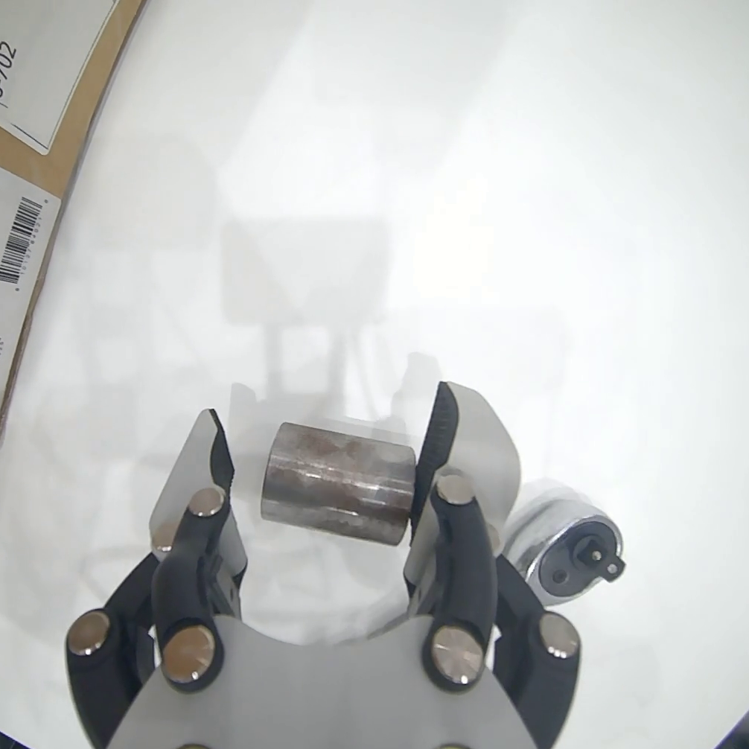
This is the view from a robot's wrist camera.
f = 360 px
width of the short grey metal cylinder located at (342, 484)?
I'd estimate 3.0 cm.

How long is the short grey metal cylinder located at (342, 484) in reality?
About 4.5 cm.

